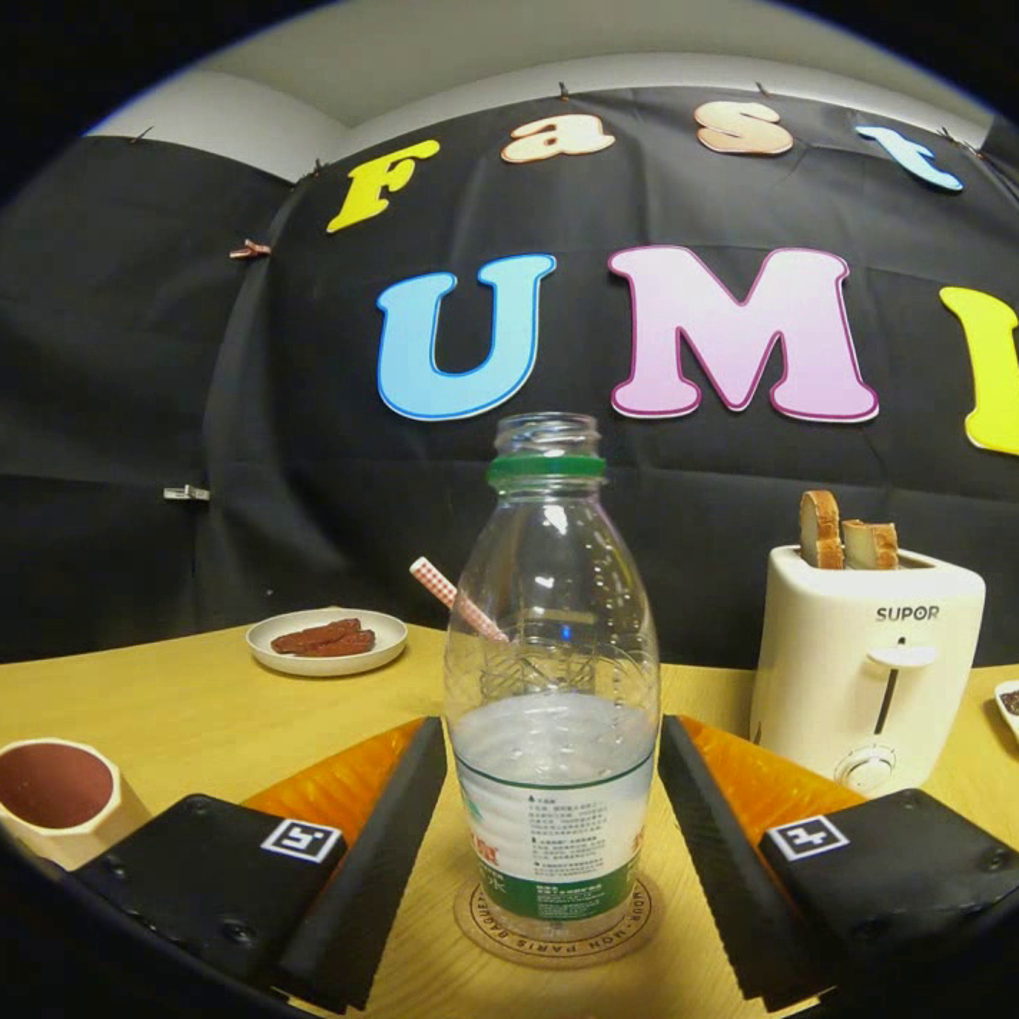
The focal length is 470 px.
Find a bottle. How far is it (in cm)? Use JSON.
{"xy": [554, 687], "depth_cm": 10.9}
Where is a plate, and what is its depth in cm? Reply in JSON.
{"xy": [332, 667], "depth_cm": 42.8}
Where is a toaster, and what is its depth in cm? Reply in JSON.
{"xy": [869, 664], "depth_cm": 19.3}
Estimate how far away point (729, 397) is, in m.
0.550
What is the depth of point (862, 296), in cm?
47.2
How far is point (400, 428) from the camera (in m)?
0.736
